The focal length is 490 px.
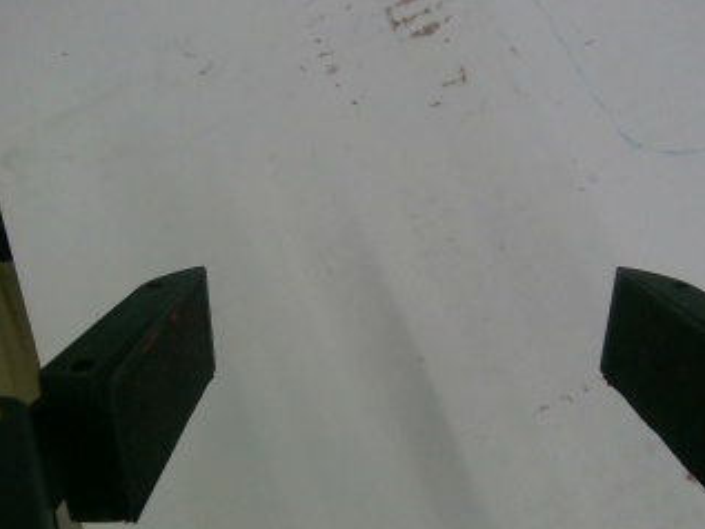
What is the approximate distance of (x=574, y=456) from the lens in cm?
20.3

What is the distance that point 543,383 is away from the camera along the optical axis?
211 millimetres

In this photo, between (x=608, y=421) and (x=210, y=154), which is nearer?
(x=608, y=421)

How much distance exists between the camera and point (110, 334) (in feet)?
0.23

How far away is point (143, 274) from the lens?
23.4cm

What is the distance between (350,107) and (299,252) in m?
0.08

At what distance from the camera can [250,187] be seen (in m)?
0.24

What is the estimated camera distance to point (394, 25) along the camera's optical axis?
0.26 meters

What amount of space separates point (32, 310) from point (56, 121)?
100mm

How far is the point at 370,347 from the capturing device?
22.0 centimetres

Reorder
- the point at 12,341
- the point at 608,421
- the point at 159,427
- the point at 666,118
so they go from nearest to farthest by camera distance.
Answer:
the point at 159,427, the point at 608,421, the point at 666,118, the point at 12,341

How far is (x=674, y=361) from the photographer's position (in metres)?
0.08

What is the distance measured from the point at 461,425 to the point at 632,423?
0.07 m

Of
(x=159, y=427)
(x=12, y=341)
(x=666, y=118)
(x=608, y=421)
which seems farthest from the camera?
(x=12, y=341)

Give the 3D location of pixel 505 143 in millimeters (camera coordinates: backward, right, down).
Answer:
(-238, 76, -60)

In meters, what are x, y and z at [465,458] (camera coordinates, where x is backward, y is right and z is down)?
(-0.206, 0.049, 0.083)

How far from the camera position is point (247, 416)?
0.709 feet

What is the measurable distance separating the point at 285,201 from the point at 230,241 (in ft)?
0.11

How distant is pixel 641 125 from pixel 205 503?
27.1 centimetres

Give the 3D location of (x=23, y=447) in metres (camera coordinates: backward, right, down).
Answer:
(-0.056, -0.038, 0.021)

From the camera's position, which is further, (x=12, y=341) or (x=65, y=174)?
(x=12, y=341)

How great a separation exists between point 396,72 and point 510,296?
0.13 metres

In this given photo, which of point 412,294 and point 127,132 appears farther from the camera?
point 127,132
